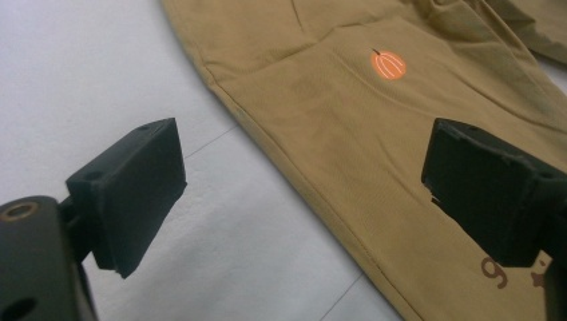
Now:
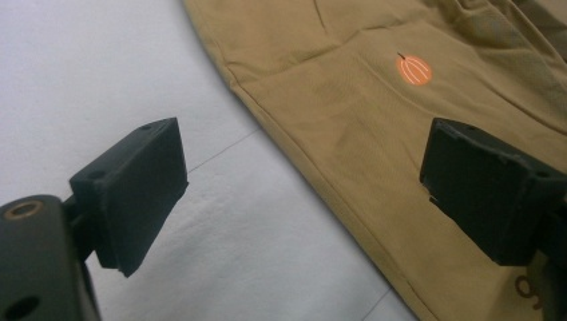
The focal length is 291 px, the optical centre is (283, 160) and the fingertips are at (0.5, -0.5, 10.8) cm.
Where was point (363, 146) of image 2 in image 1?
[337, 140]
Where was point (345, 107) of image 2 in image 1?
[320, 102]
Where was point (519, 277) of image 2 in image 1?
[484, 259]
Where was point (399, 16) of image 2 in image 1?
[374, 13]
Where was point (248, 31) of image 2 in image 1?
[226, 31]
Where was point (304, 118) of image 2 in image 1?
[279, 114]
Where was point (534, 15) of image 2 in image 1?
[501, 9]
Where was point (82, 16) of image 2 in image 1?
[63, 20]
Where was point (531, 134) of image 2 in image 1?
[501, 124]
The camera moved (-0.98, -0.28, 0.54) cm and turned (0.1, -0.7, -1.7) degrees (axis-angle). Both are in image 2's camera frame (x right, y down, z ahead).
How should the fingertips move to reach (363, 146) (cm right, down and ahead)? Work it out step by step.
In image 1: (337, 140)
Lens distortion: small
Without the rotation = (337, 140) rotated by (-0.1, 0.7, 1.7) degrees = (341, 142)
Shift in x = 341 − 363 = -22 px
Pixels from centre = 341 − 283 = 58 px
Depth = (focal length × move right − pixels from centre × move ahead) ÷ shift = (291 × (-0.98) − 58 × 0.54) ÷ (-22) = (-285.18 − 31.32) ÷ (-22) = -316.5 ÷ (-22) = 14.4 cm
Right of the camera = (x − centre x) × depth ÷ focal length = (363 − 283) × 14.4 ÷ 291 = 4.0 cm
Down from the camera = (y − centre y) × depth ÷ focal length = (146 − 160) × 14.4 ÷ 291 = -0.7 cm
From the fingertips = (right, down, depth) − fingertips = (4.0, -0.7, 14.4) − (0.5, -0.5, 10.8) = (3.5, -0.2, 3.6) cm
Is that point where the fingertips would close? no
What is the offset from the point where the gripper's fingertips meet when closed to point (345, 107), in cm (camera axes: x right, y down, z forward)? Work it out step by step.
In image 1: (320, 102)
Lens distortion: small
Without the rotation = (320, 102) rotated by (-0.1, 0.7, 1.7) degrees = (325, 104)
Shift in x = 325 − 345 = -20 px
Pixels from centre = 325 − 283 = 42 px
Depth = (focal length × move right − pixels from centre × move ahead) ÷ shift = (291 × (-0.98) − 42 × 0.54) ÷ (-20) = (-285.18 − 22.68) ÷ (-20) = -307.86 ÷ (-20) = 15.4 cm
Right of the camera = (x − centre x) × depth ÷ focal length = (345 − 283) × 15.4 ÷ 291 = 3.3 cm
Down from the camera = (y − centre y) × depth ÷ focal length = (107 − 160) × 15.4 ÷ 291 = -2.8 cm
From the fingertips = (right, down, depth) − fingertips = (3.3, -2.8, 15.4) − (0.5, -0.5, 10.8) = (2.8, -2.3, 4.6) cm
Is that point where the fingertips would close? no
